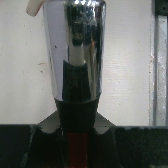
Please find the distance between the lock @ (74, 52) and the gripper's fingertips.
~9.8 centimetres

